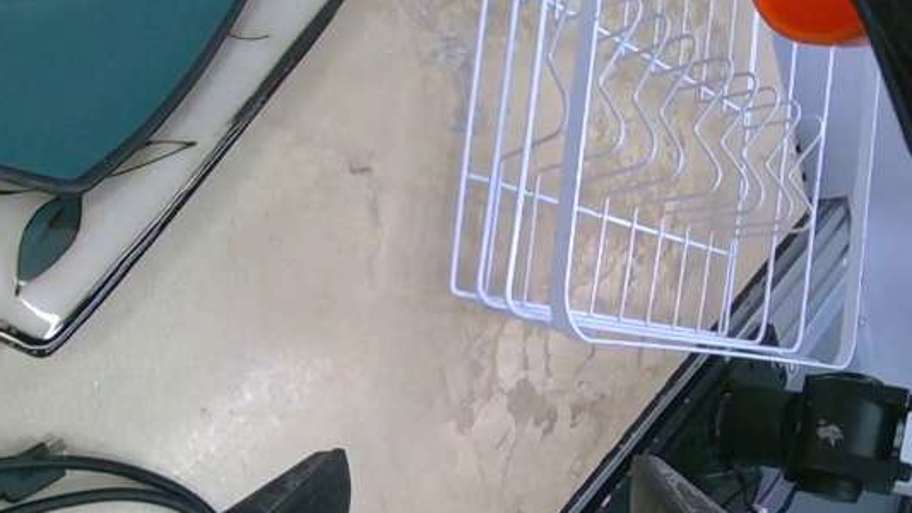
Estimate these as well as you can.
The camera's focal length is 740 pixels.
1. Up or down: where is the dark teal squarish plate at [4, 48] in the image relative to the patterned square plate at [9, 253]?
up
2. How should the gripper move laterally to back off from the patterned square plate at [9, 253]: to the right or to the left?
right
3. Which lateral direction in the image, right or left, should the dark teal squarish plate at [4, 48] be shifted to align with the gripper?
right
